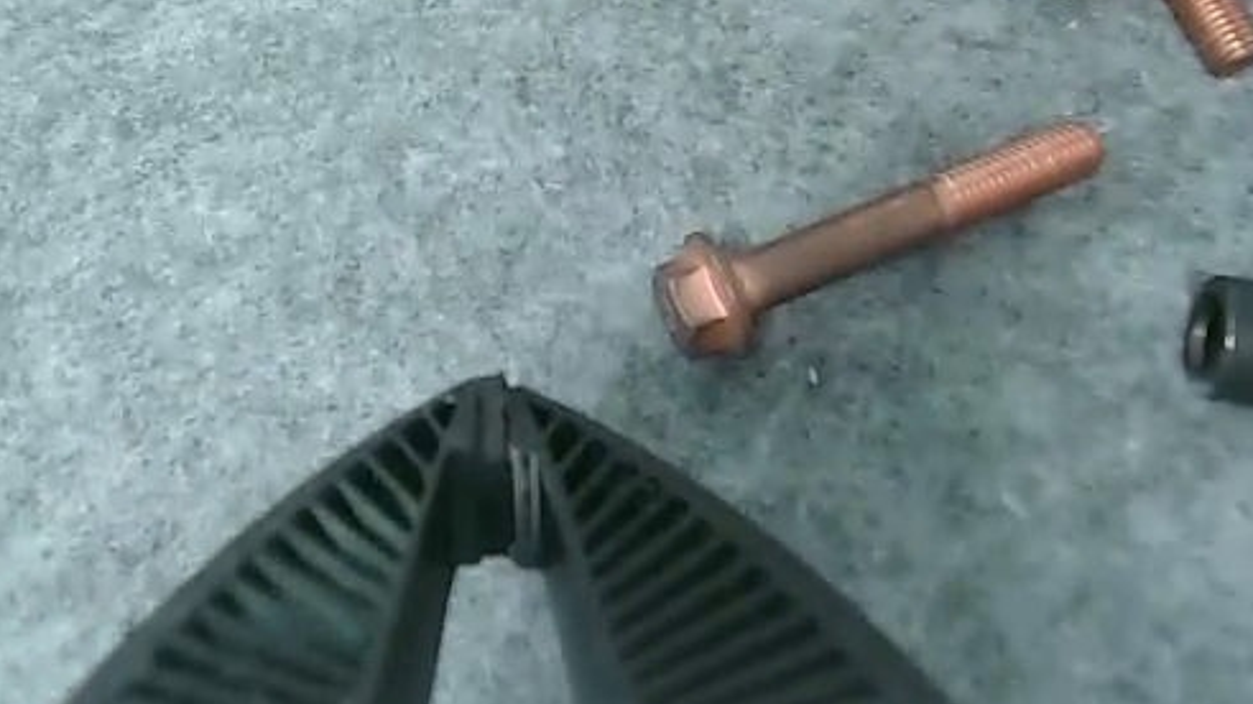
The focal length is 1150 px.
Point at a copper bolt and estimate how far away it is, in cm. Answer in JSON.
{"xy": [715, 289], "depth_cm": 16.9}
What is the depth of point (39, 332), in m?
0.20
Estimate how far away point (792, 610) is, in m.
0.09
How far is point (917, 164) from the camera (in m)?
0.19
